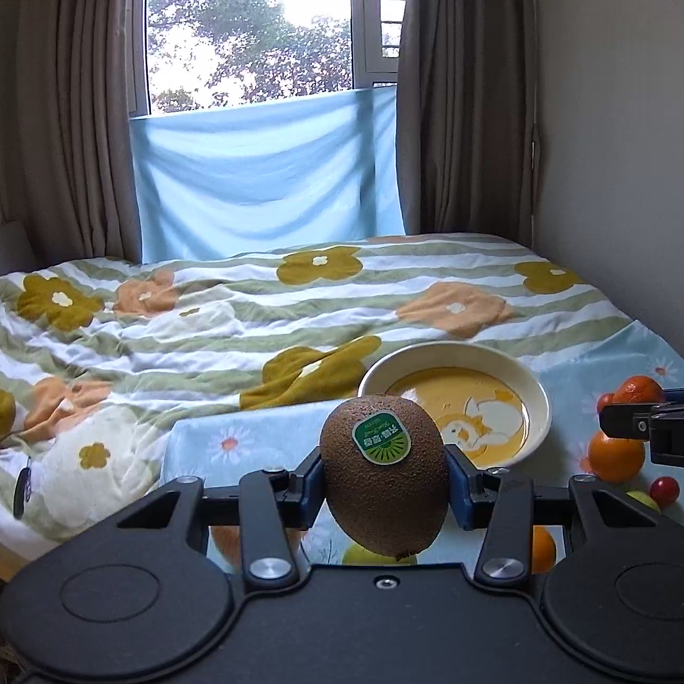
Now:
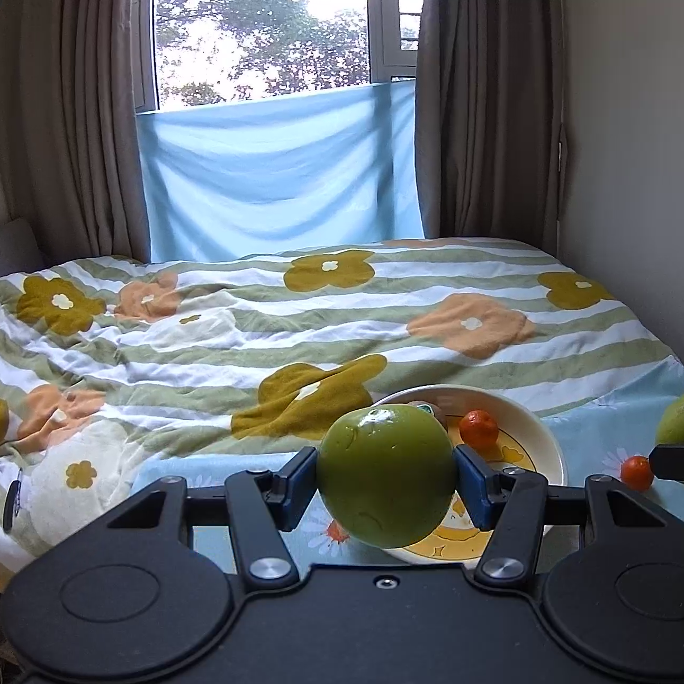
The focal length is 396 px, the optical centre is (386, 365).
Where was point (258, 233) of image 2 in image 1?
[246, 234]
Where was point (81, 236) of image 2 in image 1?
[75, 238]
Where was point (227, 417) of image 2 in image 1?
[235, 396]
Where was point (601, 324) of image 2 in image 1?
[574, 305]
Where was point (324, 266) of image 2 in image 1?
[315, 261]
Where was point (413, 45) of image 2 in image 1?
[394, 52]
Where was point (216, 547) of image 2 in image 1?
hidden
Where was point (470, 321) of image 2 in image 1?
[454, 306]
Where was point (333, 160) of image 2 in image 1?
[318, 162]
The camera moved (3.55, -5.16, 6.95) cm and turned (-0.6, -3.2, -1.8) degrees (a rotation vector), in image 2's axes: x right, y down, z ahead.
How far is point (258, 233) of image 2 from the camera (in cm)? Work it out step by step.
In image 1: (246, 234)
Lens distortion: too large to triangulate
Depth by eye ≈ 147.7 cm
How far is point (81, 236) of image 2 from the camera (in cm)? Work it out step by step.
In image 1: (75, 238)
Lens distortion: too large to triangulate
Depth by eye ≈ 113.3 cm
